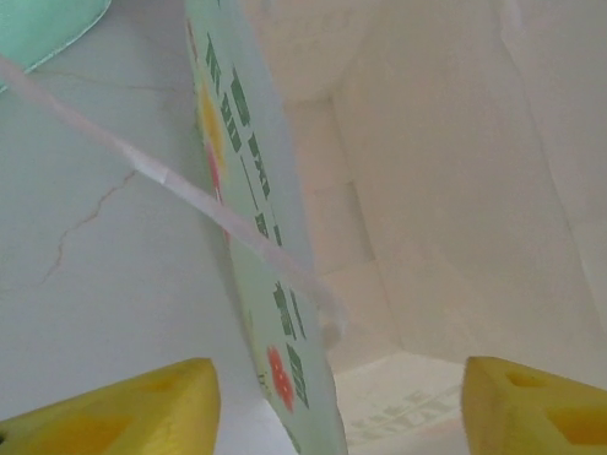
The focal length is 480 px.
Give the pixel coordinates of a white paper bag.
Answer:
(515,156)

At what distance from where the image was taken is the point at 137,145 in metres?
0.35

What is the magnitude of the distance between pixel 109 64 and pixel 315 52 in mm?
159

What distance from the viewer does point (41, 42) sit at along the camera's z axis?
0.32 metres

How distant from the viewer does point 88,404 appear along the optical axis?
0.08m

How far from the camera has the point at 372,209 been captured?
36.4 cm

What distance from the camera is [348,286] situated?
0.37 metres

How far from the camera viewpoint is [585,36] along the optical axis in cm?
14.9

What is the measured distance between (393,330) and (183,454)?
311mm

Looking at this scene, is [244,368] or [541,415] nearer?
[541,415]

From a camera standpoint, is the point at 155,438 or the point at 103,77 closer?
the point at 155,438

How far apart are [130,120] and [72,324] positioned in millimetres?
146

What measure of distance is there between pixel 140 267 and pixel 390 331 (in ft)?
0.62

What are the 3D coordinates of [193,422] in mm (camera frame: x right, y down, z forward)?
(-18, 32, 83)

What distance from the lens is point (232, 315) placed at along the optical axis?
350mm

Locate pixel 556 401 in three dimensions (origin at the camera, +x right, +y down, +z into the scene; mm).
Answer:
(38, 26, 71)

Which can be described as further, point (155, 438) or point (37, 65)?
point (37, 65)

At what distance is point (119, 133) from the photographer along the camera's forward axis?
353mm
